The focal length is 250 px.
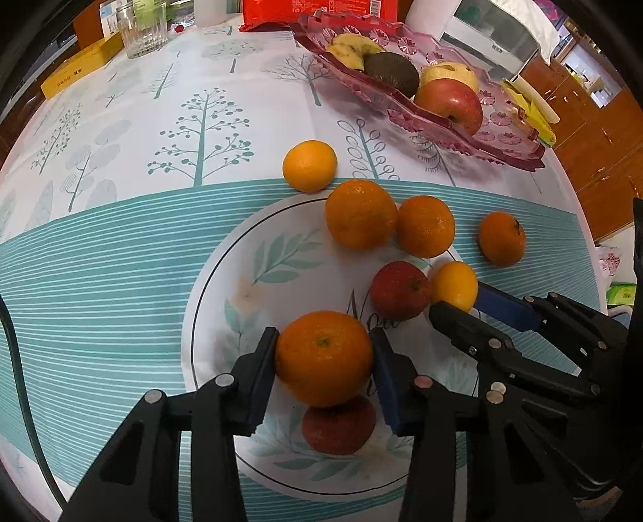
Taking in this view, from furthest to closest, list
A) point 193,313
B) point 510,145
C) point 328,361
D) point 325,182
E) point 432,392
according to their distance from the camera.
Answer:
point 510,145
point 325,182
point 193,313
point 328,361
point 432,392

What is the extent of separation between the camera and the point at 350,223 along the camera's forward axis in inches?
4.90

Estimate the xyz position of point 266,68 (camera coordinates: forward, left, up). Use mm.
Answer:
(197, 59, 222)

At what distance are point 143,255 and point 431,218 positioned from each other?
0.176 metres

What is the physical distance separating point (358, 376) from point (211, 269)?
0.098 metres

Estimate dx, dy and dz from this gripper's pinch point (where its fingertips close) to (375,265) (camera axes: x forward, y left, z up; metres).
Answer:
(0.021, -0.035, 0.039)

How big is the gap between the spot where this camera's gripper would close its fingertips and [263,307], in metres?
0.034

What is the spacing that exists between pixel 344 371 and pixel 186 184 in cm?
15.1

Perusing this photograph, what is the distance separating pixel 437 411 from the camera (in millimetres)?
60

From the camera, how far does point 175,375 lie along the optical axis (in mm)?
111

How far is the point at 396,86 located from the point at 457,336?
19.0 centimetres

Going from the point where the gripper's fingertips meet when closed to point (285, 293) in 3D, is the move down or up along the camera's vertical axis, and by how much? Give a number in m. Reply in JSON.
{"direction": "up", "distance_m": 0.023}

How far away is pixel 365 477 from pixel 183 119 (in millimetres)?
301

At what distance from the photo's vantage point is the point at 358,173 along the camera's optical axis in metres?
0.170

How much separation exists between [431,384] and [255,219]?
0.128 metres

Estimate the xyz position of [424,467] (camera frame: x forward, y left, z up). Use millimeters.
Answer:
(41, -25, -47)

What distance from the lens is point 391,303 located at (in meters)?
0.122

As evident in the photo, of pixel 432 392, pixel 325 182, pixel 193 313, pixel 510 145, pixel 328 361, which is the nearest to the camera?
pixel 432 392

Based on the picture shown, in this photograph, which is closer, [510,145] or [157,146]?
[157,146]

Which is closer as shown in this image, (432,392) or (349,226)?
(432,392)

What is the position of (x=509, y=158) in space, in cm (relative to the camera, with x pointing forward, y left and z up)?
(11.7, -12.8, 7.7)

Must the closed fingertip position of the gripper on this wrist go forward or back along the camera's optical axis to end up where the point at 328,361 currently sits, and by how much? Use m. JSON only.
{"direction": "back", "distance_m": 0.037}

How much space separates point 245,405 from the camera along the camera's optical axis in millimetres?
69

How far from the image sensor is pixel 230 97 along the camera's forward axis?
17.5cm

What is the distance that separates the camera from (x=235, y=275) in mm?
134

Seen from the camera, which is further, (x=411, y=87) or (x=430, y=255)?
(x=411, y=87)

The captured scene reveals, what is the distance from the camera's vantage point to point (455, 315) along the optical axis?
118mm
